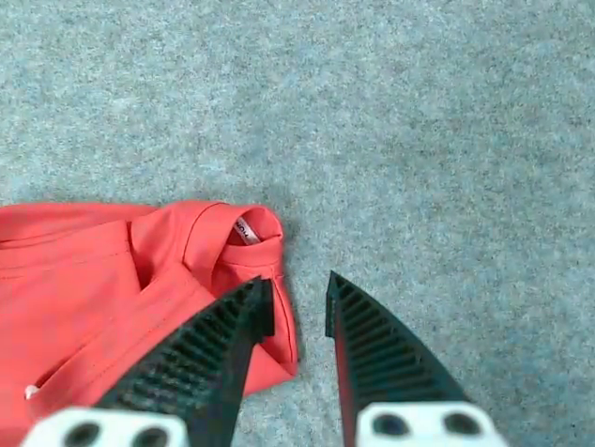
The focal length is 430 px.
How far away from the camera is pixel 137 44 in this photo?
0.935ft

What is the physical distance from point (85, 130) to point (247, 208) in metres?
0.129

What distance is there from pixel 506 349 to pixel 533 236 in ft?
0.227

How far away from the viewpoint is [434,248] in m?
0.263

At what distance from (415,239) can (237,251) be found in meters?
0.110

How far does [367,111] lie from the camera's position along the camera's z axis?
0.895 ft

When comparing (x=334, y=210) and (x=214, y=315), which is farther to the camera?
(x=334, y=210)

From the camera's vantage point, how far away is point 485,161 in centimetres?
26.4

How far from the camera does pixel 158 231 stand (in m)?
0.263

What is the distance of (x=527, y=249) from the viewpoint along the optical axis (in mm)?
258

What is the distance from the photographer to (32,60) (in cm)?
29.4

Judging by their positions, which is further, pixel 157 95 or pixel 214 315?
pixel 157 95

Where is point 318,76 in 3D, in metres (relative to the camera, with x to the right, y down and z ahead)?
(0.014, -0.096, 0.277)

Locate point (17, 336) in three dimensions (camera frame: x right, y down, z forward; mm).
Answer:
(-180, 73, 272)

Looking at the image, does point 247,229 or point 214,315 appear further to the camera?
point 247,229

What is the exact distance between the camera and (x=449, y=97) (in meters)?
0.269

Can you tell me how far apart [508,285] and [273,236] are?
143mm

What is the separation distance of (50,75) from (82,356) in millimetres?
190

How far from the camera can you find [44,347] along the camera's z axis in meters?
0.270

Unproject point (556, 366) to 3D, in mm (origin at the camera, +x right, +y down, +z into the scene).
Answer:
(151, 83, 251)

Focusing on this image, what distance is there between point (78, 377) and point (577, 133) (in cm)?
33.8
